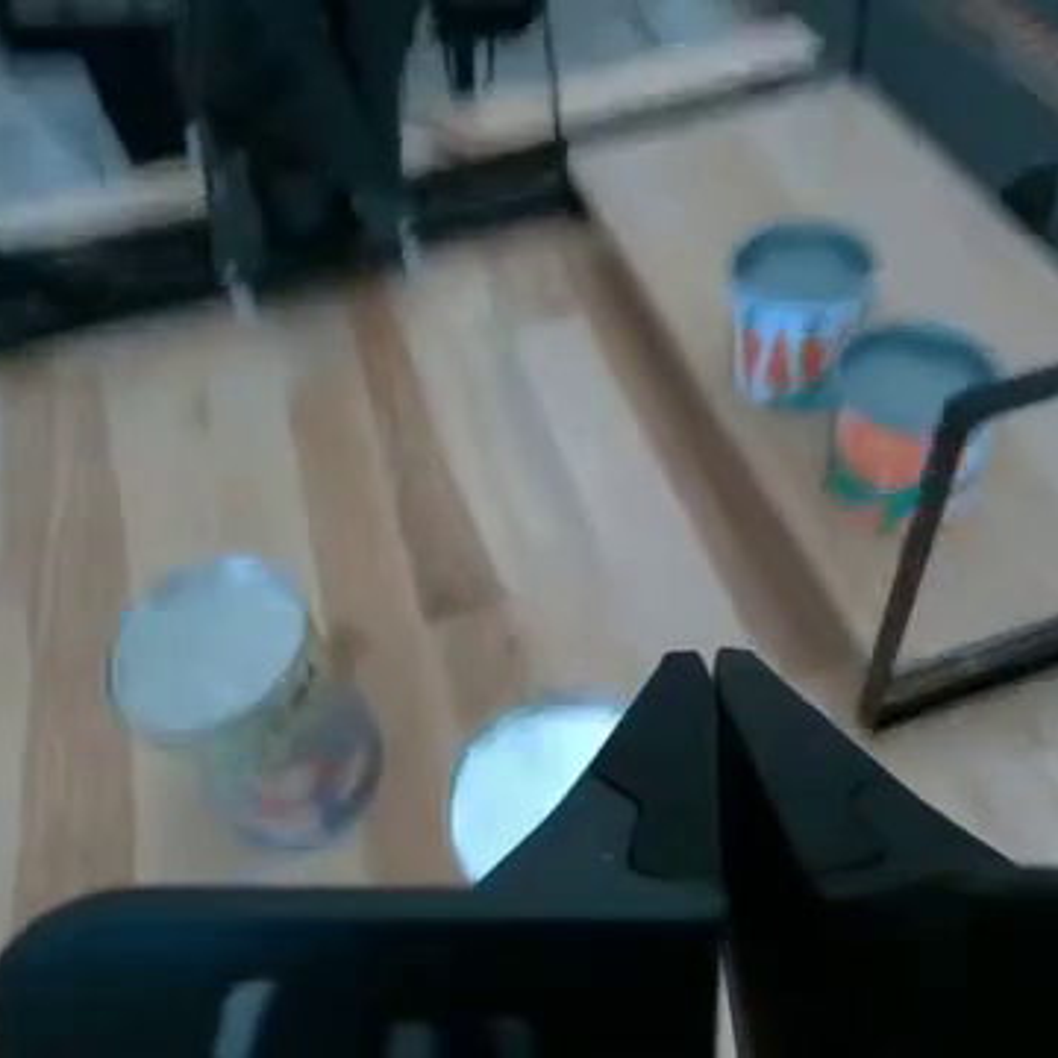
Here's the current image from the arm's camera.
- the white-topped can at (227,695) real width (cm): 5.6
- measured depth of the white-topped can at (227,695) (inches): 12.0
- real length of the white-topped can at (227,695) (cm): 11.4
